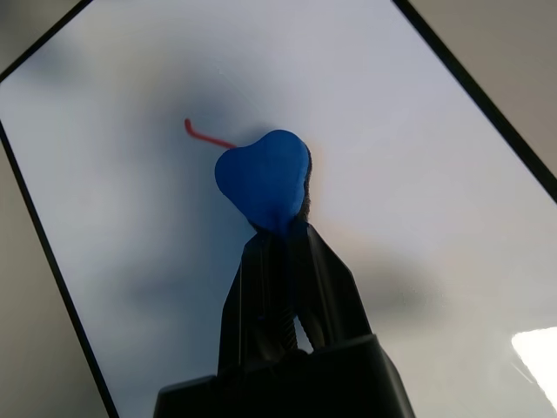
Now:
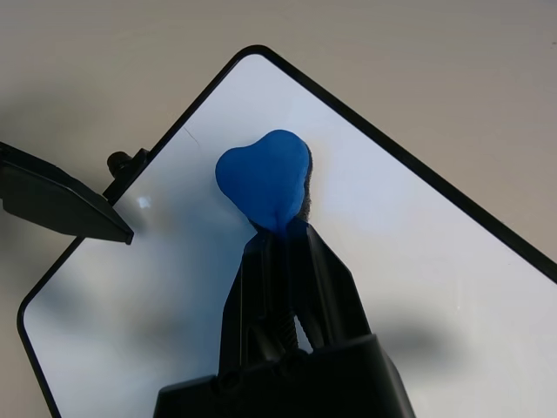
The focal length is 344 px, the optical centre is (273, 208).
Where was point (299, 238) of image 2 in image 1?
on the gripper
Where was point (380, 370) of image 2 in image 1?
on the gripper
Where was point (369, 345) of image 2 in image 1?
on the gripper
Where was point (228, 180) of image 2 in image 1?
on the gripper
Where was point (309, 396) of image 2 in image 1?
on the gripper
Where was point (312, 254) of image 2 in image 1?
on the gripper
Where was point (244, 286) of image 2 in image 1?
on the gripper
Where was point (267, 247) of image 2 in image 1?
on the gripper
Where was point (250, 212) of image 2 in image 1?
on the gripper
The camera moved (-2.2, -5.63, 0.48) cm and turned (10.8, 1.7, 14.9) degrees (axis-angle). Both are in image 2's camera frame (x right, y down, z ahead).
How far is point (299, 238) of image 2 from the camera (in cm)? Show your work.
Same point in image 1: it moves with the camera, so can't triangulate
Depth ≈ 10.7 cm
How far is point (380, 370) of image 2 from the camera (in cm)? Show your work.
Same point in image 1: it moves with the camera, so can't triangulate
Depth ≈ 6.0 cm
